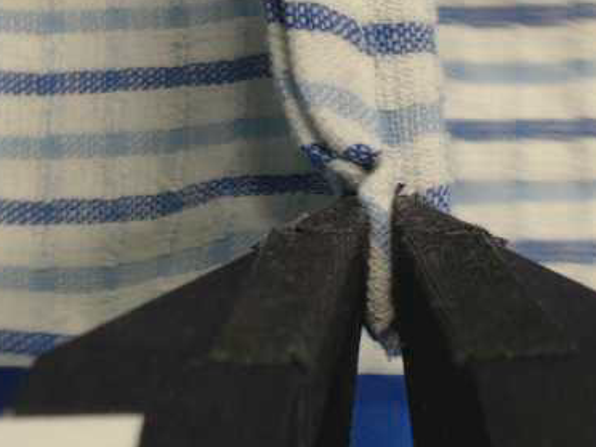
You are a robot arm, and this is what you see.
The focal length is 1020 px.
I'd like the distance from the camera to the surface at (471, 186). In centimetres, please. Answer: approximately 23.7 cm
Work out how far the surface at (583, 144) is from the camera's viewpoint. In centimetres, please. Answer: approximately 23.9 cm
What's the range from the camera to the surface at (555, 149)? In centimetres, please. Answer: approximately 23.9 cm
